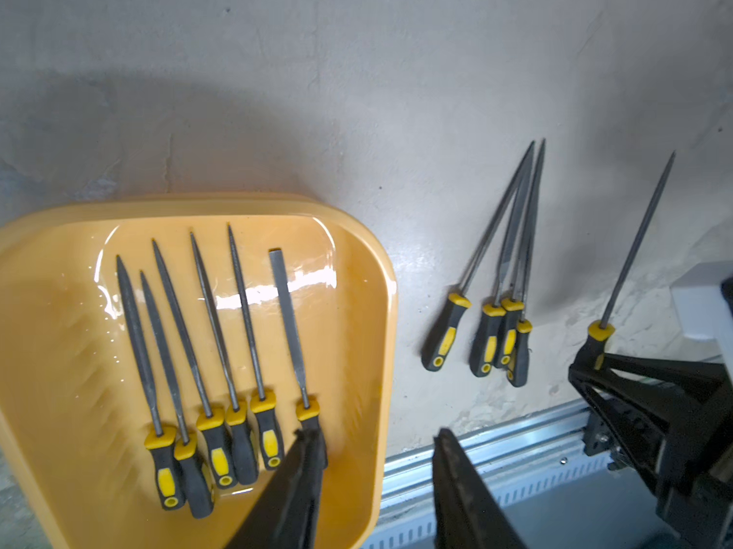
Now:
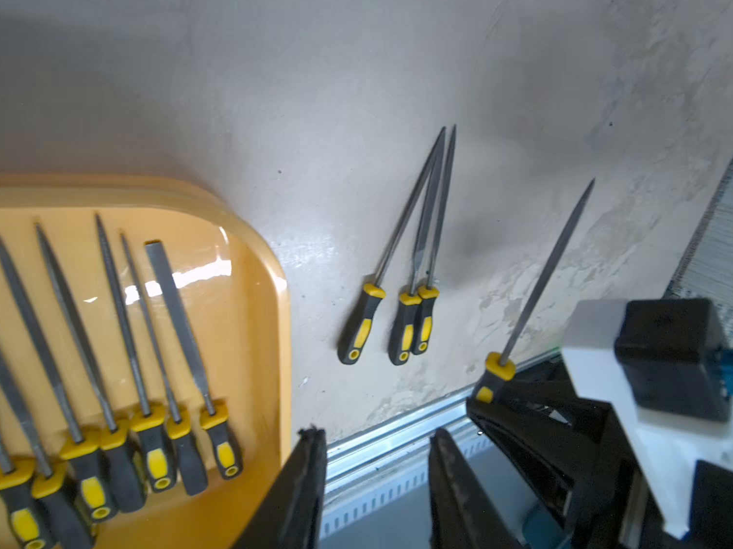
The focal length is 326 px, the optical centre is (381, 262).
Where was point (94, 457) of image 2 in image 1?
[220, 430]
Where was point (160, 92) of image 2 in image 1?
[293, 124]
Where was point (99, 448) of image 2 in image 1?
[224, 424]
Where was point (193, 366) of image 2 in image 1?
[295, 361]
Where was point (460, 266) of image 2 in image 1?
[548, 287]
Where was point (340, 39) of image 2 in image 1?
[439, 67]
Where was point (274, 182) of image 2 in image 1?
[376, 197]
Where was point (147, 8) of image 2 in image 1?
[289, 58]
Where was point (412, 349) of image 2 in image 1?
[495, 362]
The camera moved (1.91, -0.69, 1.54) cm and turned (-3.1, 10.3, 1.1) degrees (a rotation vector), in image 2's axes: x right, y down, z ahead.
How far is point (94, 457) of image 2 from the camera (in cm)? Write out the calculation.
Match in image 1: (220, 430)
Lens distortion: small, but non-square pixels can throw off triangulation
Estimated depth ≈ 18.4 cm
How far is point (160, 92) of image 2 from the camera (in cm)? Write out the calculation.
Match in image 1: (293, 124)
Lens distortion: small, but non-square pixels can throw off triangulation
Estimated depth ≈ 14.6 cm
